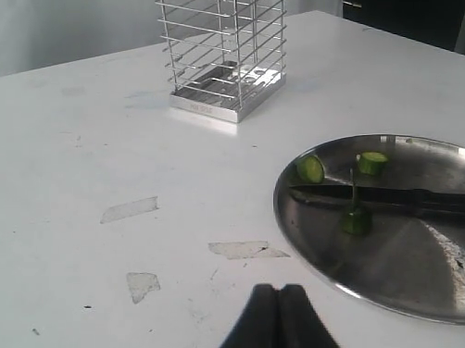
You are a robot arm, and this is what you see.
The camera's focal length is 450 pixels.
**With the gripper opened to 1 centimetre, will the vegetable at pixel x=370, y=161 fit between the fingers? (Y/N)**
N

